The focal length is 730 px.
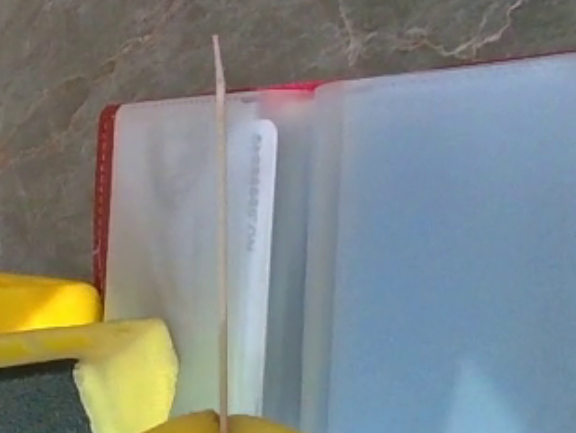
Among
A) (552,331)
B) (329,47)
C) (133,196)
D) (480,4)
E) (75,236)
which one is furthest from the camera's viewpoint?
(75,236)

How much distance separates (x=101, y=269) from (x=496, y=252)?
0.110 metres

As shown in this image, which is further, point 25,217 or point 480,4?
point 25,217

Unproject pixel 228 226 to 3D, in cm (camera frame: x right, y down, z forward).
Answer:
(-1.3, 0.2, 15.9)

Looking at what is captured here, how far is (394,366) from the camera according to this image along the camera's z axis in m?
0.131

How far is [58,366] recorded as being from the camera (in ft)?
0.426

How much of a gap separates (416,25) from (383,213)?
40 millimetres

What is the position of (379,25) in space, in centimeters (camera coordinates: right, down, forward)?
(1.9, -3.9, 14.9)

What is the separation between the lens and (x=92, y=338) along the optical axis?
5.78 inches

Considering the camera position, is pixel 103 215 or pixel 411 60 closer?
pixel 411 60

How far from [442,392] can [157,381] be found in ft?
0.203

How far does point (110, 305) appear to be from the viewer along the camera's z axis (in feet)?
0.608

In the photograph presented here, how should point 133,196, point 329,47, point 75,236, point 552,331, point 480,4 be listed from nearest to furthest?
point 552,331
point 480,4
point 329,47
point 133,196
point 75,236

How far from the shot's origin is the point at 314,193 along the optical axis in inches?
5.65

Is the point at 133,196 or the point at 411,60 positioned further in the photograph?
the point at 133,196

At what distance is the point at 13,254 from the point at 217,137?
10.9 cm

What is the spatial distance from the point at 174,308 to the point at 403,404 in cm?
6.2

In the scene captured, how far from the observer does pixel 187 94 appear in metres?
0.185

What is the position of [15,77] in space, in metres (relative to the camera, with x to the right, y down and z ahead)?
(-0.094, -0.048, 0.242)

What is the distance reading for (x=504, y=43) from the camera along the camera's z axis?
0.433 feet

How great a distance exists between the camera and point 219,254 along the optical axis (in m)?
0.160

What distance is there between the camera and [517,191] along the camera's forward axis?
0.119 meters

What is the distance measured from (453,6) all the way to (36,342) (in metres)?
0.103
